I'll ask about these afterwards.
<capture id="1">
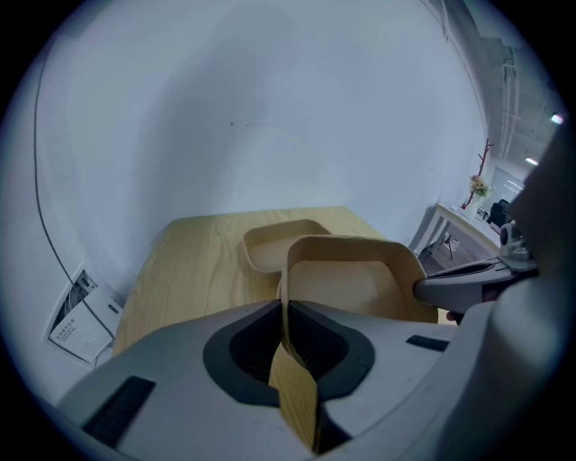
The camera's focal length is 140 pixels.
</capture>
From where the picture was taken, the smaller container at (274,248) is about eleven inches away.
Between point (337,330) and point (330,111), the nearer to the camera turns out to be point (337,330).
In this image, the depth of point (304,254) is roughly six inches.
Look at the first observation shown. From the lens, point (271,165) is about fourteen inches away.
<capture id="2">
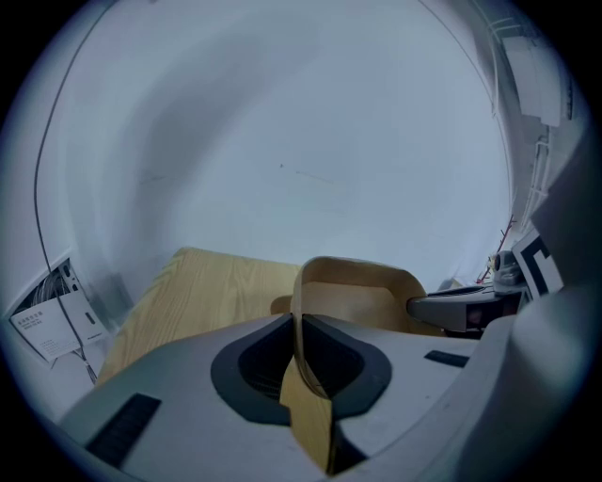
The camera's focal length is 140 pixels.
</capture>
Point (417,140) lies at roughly twelve inches from the camera.
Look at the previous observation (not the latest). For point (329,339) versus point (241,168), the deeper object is point (241,168).
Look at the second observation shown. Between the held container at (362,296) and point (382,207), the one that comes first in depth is the held container at (362,296).
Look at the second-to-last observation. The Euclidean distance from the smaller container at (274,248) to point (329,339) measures nine inches.
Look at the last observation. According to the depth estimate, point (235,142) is ten inches from the camera.
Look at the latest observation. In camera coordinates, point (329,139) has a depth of eleven inches.
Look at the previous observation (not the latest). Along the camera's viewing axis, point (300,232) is twelve inches out.
